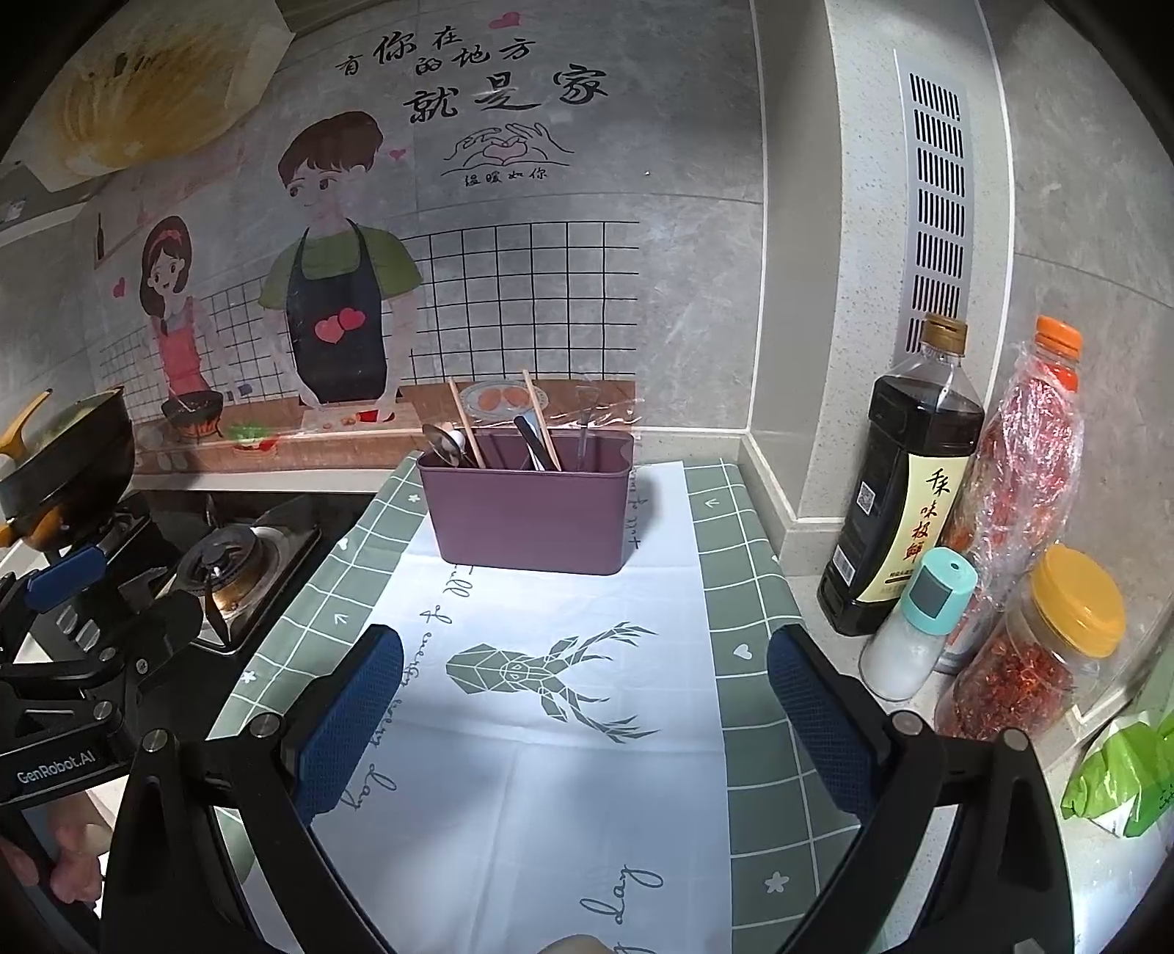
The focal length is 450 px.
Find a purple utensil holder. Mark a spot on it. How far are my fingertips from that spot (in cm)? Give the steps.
Where the fingertips would meet: pixel (588, 622), depth ≈ 12.9 cm
Purple utensil holder: pixel (507, 518), depth ≈ 39.6 cm
Ahead = object depth − fingertip depth = 39.6 − 12.9 = 26.7 cm
Right of the fingertips ≈ -7.0 cm
Down from the fingertips ≈ -1.9 cm
Straight-line distance = √(ahead² + right² + down²) = √(26.7² + (-7.0)² + (-1.9)²) = 27.7 cm
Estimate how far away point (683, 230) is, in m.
0.432
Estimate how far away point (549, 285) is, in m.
0.479
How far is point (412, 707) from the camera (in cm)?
29.3
